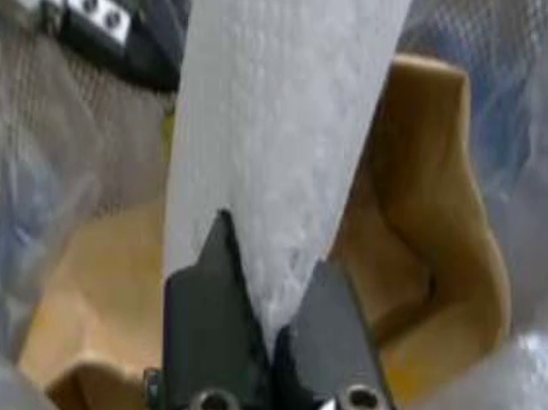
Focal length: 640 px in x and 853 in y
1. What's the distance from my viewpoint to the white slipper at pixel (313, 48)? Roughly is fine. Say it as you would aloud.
Twelve centimetres
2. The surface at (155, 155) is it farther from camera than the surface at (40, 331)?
Yes
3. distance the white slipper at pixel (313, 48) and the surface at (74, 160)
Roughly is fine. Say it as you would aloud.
Sixteen centimetres
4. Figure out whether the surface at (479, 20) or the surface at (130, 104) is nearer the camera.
The surface at (479, 20)
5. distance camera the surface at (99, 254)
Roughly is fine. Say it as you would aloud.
Twenty-five centimetres
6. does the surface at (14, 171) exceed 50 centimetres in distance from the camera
No
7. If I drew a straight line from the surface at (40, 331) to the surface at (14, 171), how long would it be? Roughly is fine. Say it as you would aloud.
Five centimetres
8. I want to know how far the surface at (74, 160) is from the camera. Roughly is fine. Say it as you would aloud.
Twenty-six centimetres
